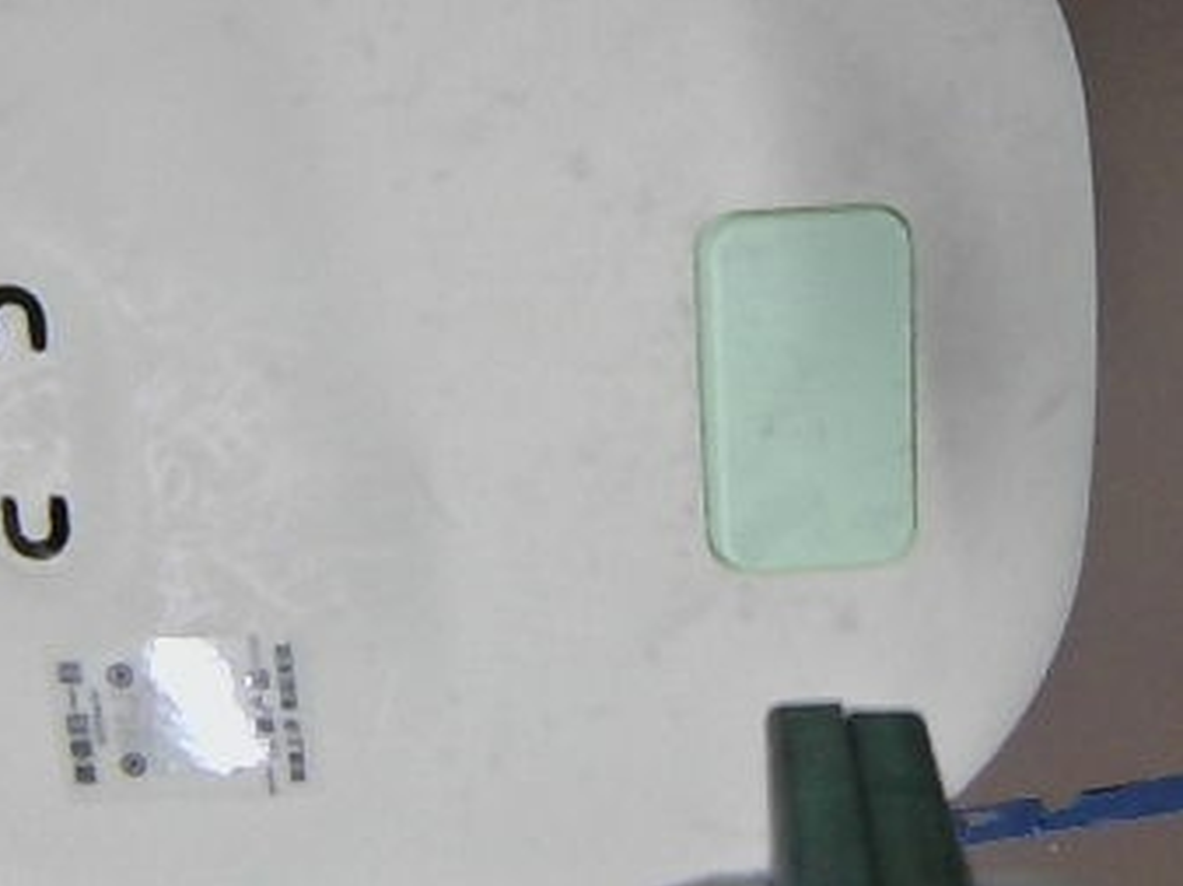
Q: Does a 5 cm opening suffice to grasp the pale green button across its width? (yes/no)
A: Yes
Q: what length is the pale green button
A: 4.4 cm
